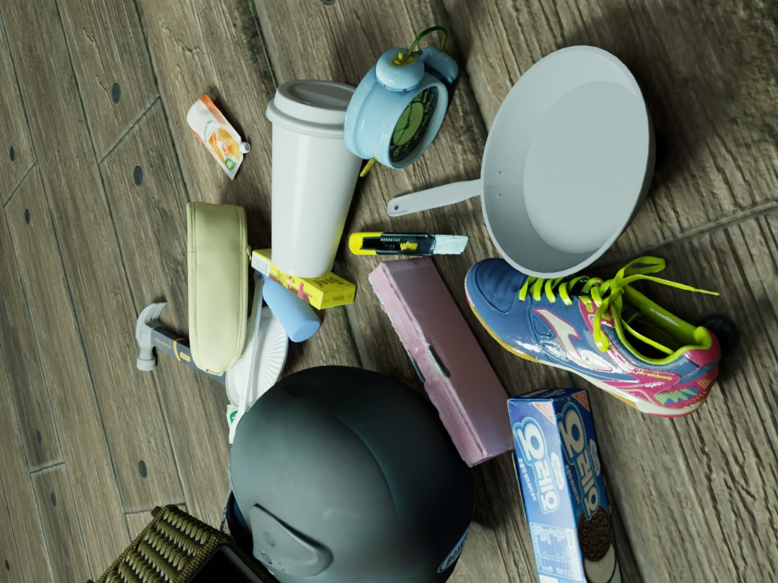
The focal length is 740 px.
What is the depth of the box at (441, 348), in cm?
79.4
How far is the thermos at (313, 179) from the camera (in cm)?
90.8
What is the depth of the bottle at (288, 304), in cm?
103.5
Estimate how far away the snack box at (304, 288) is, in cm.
98.7
